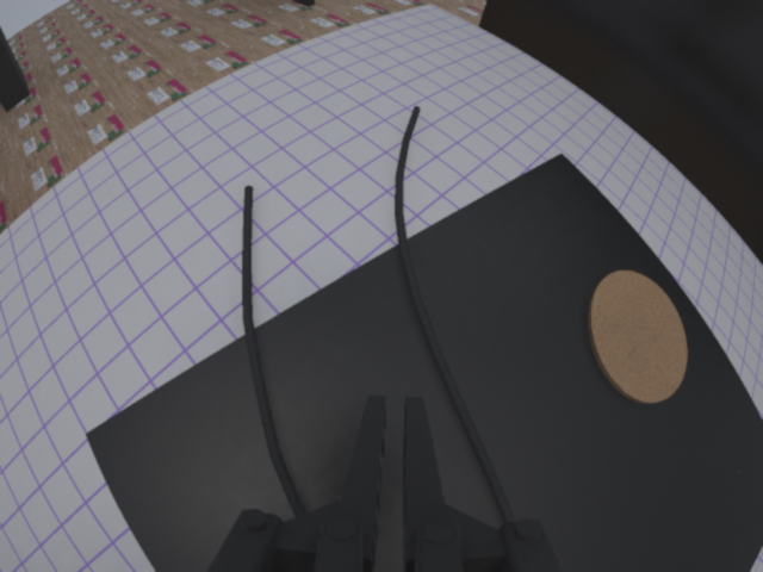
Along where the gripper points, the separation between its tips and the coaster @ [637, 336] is 10.5 centimeters.
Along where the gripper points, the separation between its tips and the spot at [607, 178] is 19.8 centimeters.
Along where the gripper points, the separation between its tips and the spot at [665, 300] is 12.7 centimeters.
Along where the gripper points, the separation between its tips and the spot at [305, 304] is 8.9 centimeters.
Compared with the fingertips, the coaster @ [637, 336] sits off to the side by 15.6 centimeters to the right.
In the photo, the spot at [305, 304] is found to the left of the gripper.
